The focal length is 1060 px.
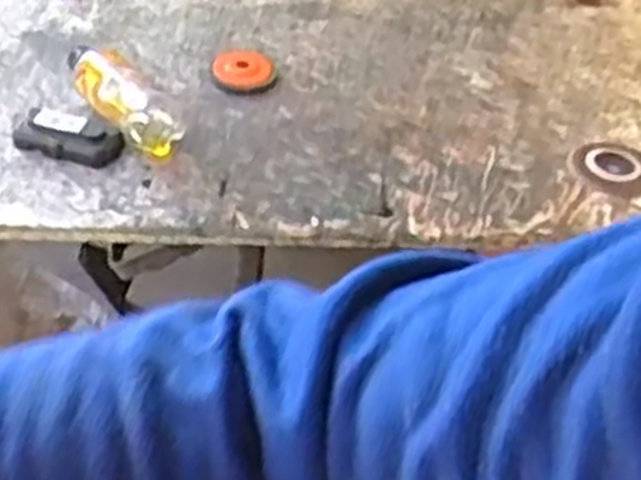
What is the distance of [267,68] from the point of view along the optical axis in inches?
44.80

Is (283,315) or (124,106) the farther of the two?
(124,106)

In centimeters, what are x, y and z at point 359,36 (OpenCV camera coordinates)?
(4.5, -23.9, 125.0)

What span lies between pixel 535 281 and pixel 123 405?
0.115 m

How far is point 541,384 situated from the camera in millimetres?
263

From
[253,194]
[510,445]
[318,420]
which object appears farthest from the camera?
[253,194]

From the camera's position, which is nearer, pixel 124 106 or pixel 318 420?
pixel 318 420

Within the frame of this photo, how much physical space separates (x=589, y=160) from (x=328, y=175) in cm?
25.3

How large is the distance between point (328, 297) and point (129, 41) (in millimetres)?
930

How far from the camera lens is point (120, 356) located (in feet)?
0.986

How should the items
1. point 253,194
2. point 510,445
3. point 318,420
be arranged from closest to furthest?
point 510,445 → point 318,420 → point 253,194

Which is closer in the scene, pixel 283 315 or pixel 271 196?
pixel 283 315

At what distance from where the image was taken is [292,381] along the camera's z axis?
29.5cm

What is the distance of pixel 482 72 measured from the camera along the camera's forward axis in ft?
3.907

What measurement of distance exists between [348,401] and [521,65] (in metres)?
0.968

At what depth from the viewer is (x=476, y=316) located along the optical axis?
0.290 m

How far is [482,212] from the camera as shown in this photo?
1.021 meters

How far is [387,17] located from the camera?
127.8 centimetres

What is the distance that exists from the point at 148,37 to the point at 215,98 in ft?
0.457

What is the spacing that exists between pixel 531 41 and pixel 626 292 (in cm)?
100.7

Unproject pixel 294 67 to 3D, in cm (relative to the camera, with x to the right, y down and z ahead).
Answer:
(-2.9, -19.3, 118.1)

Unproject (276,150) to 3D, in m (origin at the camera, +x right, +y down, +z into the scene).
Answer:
(-0.044, -0.089, 1.058)

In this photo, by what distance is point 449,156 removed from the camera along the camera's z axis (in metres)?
1.079
